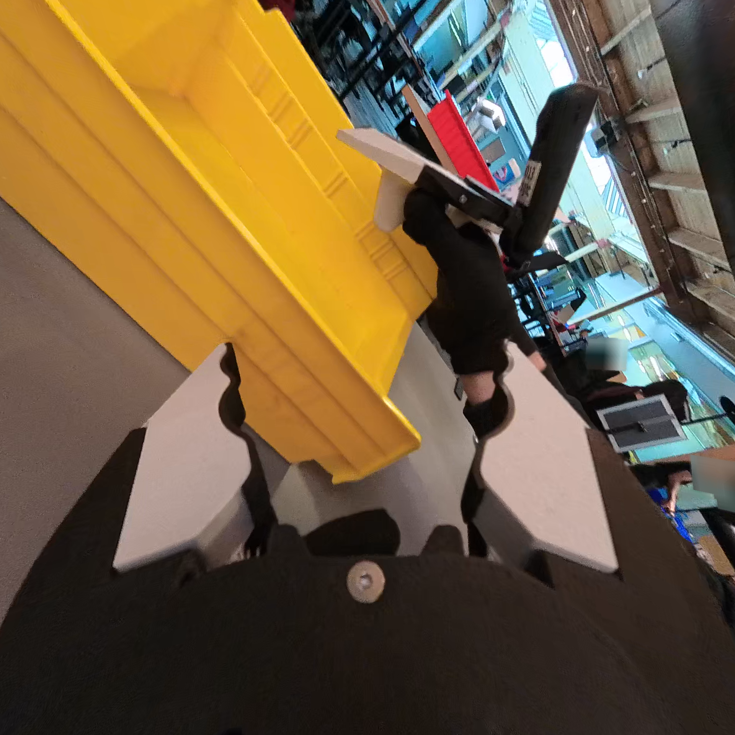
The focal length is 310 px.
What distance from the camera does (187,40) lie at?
22.4 cm

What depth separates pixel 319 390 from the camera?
14.5 centimetres

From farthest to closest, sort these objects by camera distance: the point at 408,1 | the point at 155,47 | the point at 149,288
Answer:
the point at 408,1 → the point at 155,47 → the point at 149,288

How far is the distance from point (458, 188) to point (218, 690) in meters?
0.265

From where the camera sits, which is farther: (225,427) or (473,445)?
(473,445)

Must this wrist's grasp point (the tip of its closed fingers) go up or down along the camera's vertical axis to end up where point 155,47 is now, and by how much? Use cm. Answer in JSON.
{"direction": "up", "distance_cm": 20.4}

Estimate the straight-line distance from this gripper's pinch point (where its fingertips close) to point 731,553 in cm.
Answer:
49.6

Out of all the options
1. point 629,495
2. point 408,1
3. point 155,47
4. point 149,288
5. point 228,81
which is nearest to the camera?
point 629,495

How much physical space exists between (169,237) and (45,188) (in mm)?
60

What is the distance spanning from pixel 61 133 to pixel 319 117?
198 mm

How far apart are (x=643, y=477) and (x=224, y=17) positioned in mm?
3442

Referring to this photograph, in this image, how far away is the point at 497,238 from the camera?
11.74 inches

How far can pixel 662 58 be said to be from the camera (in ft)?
12.868

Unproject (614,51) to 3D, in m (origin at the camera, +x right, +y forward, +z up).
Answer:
(3.887, 4.843, 4.957)

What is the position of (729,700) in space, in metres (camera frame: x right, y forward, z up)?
(0.048, 0.041, -0.045)

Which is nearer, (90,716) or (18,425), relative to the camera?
(90,716)

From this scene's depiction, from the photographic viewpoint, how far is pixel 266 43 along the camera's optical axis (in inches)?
9.12

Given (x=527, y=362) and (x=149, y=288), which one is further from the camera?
(x=149, y=288)

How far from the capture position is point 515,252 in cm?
28.0

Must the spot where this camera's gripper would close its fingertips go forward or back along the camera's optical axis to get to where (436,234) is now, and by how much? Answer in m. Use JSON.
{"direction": "forward", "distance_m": 0.095}

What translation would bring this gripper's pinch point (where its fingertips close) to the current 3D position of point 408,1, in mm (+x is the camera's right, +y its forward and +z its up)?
(583, 4219, 5175)

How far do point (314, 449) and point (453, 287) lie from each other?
176 mm

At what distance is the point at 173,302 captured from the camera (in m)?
0.141

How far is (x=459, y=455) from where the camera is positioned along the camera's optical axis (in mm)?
399

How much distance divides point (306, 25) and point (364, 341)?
13.809 ft

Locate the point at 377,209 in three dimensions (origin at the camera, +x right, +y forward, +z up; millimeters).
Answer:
(8, 248, 127)

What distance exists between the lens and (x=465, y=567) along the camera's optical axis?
5.1 centimetres
